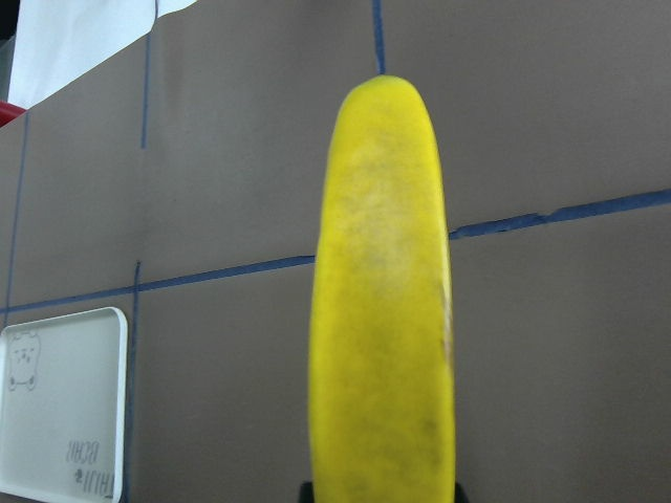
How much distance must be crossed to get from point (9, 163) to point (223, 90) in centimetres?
61.1

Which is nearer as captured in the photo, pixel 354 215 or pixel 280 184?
pixel 354 215

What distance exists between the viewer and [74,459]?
2.143 ft

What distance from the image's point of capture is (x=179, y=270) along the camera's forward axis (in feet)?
1.994

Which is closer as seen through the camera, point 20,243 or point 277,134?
point 277,134

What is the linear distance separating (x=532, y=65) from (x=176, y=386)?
503mm

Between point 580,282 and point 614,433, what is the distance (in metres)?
0.105

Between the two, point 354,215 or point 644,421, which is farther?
point 644,421

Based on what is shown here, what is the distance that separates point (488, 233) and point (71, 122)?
752mm

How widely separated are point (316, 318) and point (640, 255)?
293 millimetres

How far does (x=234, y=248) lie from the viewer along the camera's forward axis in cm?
56.2

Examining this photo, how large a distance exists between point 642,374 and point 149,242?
0.568 metres

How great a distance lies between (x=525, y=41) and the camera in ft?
1.305

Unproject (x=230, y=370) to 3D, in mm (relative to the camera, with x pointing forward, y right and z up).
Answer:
(533, -117, -133)

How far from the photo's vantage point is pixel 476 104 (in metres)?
0.415

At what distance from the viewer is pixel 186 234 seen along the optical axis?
61.1cm

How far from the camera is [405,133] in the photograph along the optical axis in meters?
0.142

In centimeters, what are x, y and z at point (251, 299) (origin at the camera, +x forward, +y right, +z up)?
(53.3, -9.4, -5.4)

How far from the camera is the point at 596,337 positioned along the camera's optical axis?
1.121 feet

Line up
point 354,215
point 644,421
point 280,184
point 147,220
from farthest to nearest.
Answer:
point 147,220 > point 280,184 > point 644,421 > point 354,215

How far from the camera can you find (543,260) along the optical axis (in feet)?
1.207

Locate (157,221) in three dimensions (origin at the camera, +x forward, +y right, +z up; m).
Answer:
(0.645, -0.238, 0.038)

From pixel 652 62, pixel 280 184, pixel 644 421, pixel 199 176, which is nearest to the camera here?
pixel 644 421
